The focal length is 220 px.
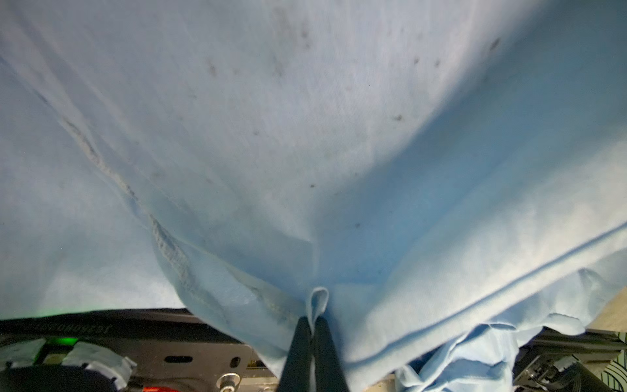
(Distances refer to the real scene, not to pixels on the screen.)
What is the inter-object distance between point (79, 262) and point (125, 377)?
0.211 feet

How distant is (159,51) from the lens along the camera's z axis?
86 mm

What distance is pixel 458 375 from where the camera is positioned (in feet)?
0.708

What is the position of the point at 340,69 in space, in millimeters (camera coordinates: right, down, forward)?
(15, -57, 101)

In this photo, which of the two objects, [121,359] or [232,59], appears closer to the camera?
[232,59]

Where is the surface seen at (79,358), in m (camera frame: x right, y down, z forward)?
(-0.115, 0.074, 0.110)

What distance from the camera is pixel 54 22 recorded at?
0.076 metres

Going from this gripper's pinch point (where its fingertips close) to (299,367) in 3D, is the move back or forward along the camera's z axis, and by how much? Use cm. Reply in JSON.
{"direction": "back", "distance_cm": 2.8}

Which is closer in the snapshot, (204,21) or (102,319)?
(204,21)

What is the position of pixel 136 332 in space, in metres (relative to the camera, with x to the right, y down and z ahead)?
(-0.100, 0.071, 0.127)

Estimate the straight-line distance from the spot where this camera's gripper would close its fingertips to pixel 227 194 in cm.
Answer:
7.1

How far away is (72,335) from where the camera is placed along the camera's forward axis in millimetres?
115

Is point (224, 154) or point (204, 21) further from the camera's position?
point (224, 154)

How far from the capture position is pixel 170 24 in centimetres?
8.4

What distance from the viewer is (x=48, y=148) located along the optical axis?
8.9cm

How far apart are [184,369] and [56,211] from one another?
0.109 meters

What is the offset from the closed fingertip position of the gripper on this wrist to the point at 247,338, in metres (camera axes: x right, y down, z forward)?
(-0.032, 0.018, 0.024)

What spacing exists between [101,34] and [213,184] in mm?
64

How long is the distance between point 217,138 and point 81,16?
2.21 inches

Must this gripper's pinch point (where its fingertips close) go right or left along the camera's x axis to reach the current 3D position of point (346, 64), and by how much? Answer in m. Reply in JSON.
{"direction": "right", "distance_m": 0.018}

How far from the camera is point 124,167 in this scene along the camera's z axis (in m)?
0.098

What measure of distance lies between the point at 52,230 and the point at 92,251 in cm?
1.7

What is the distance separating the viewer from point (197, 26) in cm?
8.6

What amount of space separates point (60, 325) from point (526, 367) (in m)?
0.505

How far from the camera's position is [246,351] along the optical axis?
147 millimetres
